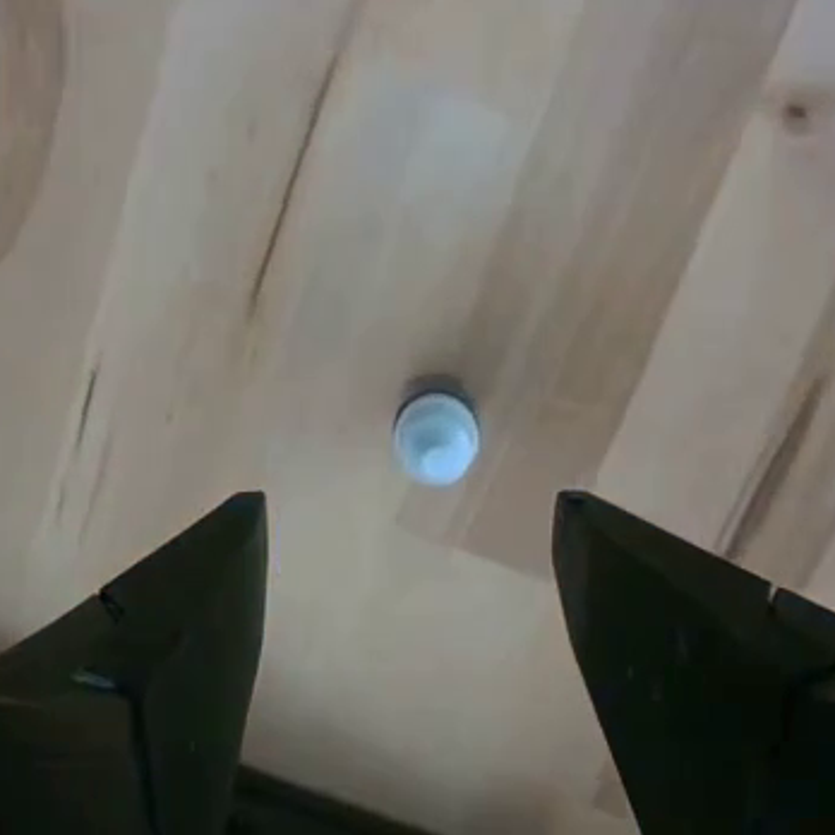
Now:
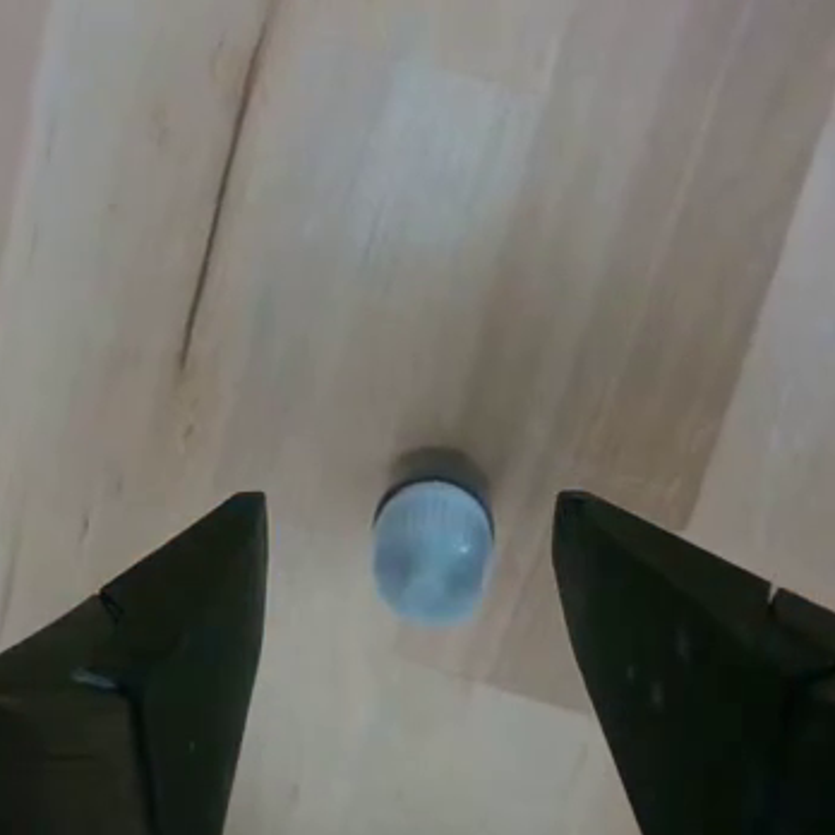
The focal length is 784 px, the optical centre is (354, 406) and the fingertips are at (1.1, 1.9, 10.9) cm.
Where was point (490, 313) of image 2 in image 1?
[486, 280]
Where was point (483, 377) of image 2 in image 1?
[478, 326]
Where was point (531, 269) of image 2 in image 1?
[518, 252]
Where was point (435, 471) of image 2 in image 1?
[441, 387]
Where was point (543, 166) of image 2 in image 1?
[531, 178]
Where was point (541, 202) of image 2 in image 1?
[527, 204]
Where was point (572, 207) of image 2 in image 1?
[549, 209]
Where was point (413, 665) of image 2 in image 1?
[410, 535]
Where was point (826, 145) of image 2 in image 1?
[730, 178]
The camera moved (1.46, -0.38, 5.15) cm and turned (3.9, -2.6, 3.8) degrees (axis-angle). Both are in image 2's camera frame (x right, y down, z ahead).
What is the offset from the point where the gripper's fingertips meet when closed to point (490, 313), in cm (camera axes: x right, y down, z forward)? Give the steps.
Same point in image 1: (486, 280)
Lens distortion: small, but there's too little parallax to triangulate reliably
Depth ≈ 13.5 cm
Right of the camera = (x - centre x) × depth / focal length = (490 - 354) × 13.5 / 784 = 2.3 cm
Down from the camera = (y - centre y) × depth / focal length = (313 - 406) × 13.5 / 784 = -1.6 cm
From the fingertips = (right, down, depth) - fingertips = (2.3, -1.6, 13.5) - (1.1, 1.9, 10.9) = (1.2, -3.5, 2.6) cm
Between the fingers? no
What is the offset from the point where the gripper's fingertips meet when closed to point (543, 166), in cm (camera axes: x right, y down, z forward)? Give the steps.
Same point in image 1: (531, 178)
Lens distortion: small
Without the rotation = (531, 178) rotated by (-3.9, 2.6, -3.8) degrees = (552, 220)
Shift in y = 220 - 166 = 54 px
Pixels from centre = 220 - 406 = -186 px
Depth = (focal length × move down - pixels from centre × move ahead) / shift = (784 × (-0.38) - (-186) × 5.15) / 54 = (-297.92 - (-957.9)) / 54 = 659.98 / 54 = 12.2 cm
Right of the camera = (x - centre x) × depth / focal length = (543 - 354) × 12.2 / 784 = 2.9 cm
Down from the camera = (y - centre y) × depth / focal length = (166 - 406) × 12.2 / 784 = -3.7 cm
From the fingertips = (right, down, depth) - fingertips = (2.9, -3.7, 12.2) - (1.1, 1.9, 10.9) = (1.8, -5.6, 1.3) cm
Between the fingers? no
